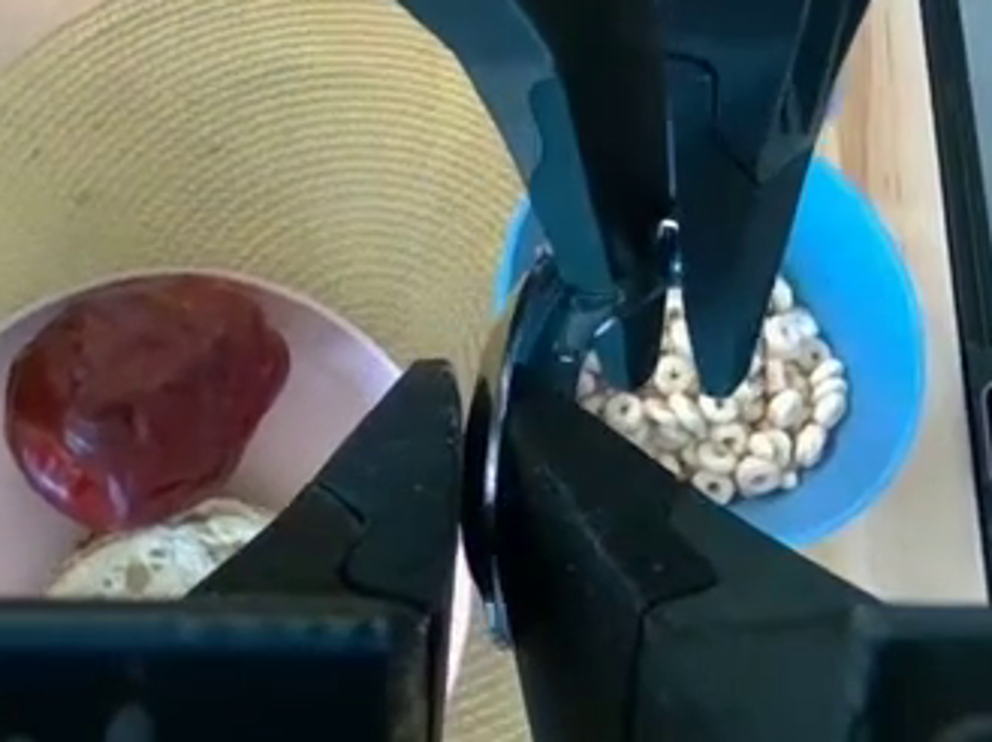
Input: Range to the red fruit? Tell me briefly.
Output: Its depth is about 283 millimeters.
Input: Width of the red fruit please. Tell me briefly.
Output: That'd be about 87 millimeters.
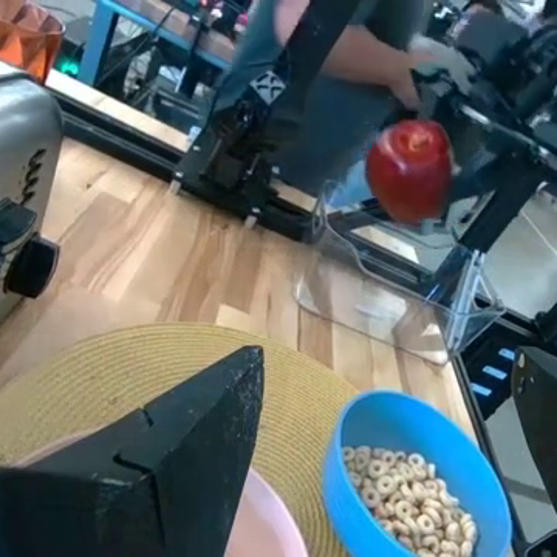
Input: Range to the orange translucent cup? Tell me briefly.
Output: Its depth is about 436 millimeters.
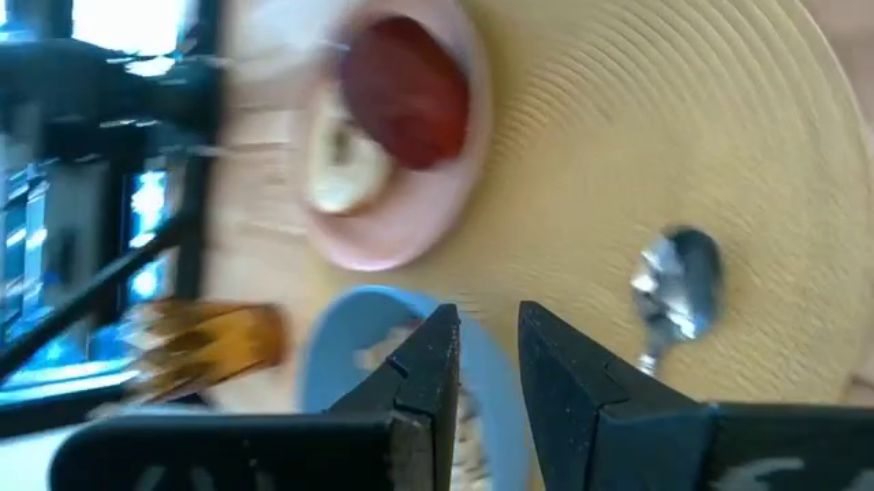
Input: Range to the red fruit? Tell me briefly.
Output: Its depth is about 229 millimeters.
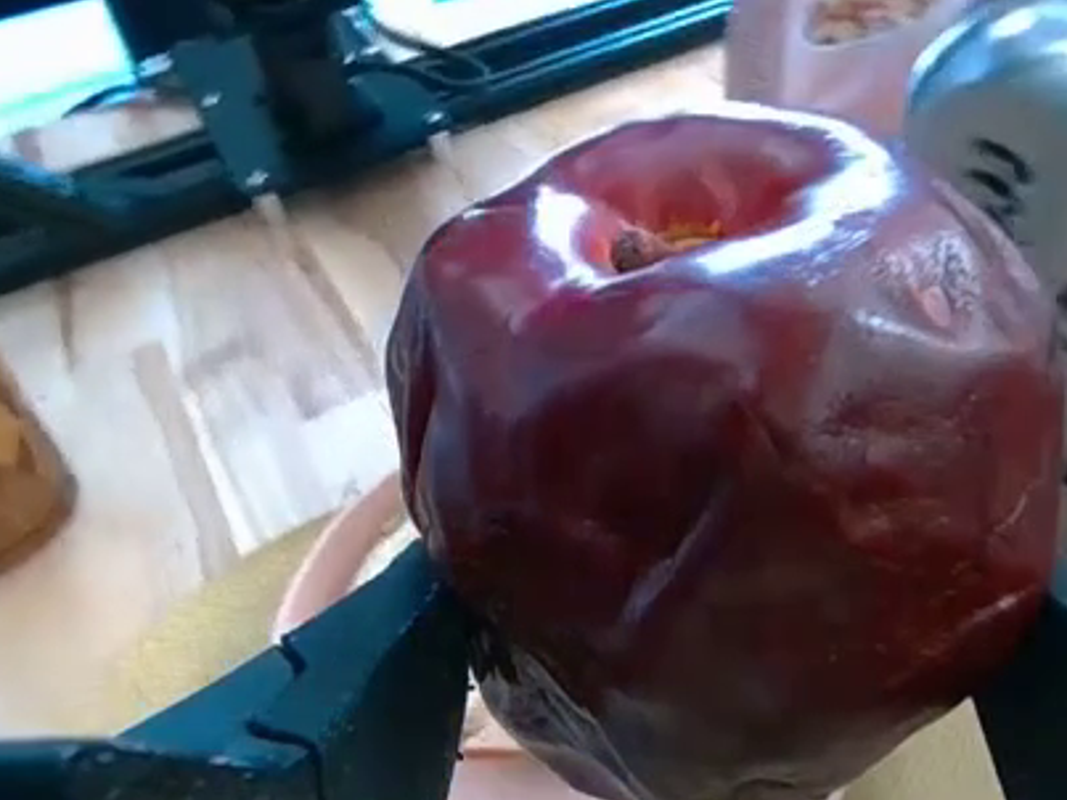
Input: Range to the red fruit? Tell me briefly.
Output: Its depth is about 62 millimeters.
